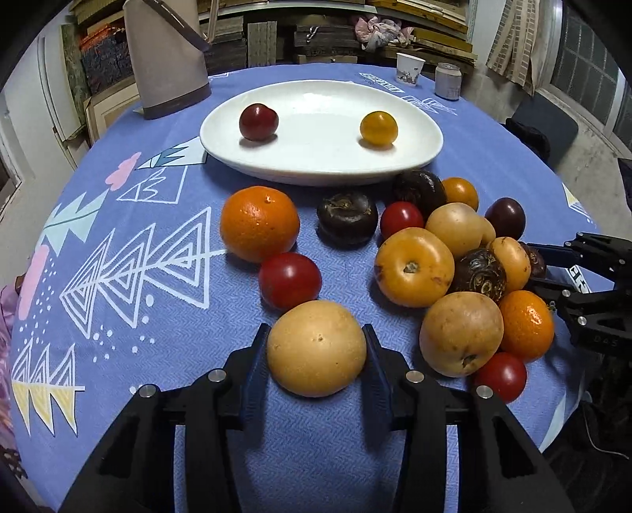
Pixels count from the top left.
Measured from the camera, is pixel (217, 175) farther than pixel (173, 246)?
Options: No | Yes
Yes

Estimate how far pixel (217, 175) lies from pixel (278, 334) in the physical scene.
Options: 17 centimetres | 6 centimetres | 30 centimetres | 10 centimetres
17 centimetres

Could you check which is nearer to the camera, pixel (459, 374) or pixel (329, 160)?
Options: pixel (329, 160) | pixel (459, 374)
pixel (459, 374)

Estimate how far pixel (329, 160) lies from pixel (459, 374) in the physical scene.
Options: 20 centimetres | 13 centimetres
20 centimetres

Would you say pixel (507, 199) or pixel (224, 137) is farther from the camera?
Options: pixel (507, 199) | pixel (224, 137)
pixel (224, 137)

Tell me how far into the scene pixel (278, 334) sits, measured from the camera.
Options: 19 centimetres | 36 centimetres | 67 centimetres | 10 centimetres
10 centimetres

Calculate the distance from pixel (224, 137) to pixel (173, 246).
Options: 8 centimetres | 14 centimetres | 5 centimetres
14 centimetres

